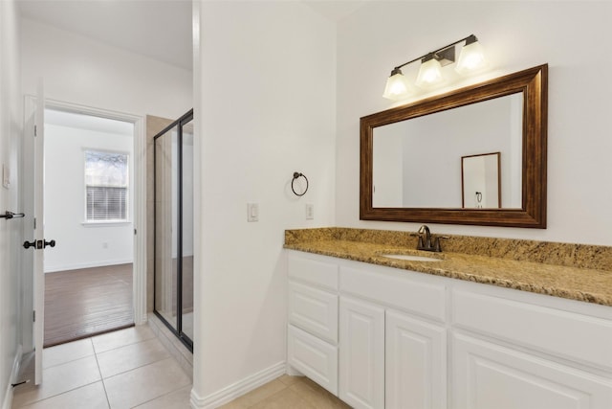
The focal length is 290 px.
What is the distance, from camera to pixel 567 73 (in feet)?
4.26

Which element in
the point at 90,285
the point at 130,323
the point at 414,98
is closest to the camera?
the point at 414,98

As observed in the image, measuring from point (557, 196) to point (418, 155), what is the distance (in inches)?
29.8

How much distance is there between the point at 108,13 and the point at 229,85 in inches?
60.4

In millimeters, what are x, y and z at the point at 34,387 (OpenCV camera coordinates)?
(-1720, 1159, 1821)

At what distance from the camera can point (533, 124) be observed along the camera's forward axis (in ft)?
4.52

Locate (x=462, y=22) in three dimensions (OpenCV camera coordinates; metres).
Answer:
(0.89, -1.04, 1.64)

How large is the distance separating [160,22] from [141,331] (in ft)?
8.98

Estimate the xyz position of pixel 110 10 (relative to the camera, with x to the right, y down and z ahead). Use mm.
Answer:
(-1554, -1543, 2281)

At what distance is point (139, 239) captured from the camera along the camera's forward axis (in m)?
2.83

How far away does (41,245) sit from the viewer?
178 cm

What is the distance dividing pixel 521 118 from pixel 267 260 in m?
1.61

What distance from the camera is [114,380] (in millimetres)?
1891

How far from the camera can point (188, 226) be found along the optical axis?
7.35ft

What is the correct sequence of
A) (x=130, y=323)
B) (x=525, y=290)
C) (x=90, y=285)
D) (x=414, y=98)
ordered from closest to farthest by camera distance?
(x=525, y=290)
(x=414, y=98)
(x=130, y=323)
(x=90, y=285)

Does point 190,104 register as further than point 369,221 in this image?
Yes

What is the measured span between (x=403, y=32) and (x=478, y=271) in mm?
1600

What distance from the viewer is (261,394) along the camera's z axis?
1.77m

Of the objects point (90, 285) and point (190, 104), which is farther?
point (90, 285)

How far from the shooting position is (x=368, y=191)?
2086mm

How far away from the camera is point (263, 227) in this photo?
1869 millimetres

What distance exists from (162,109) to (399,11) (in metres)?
2.40
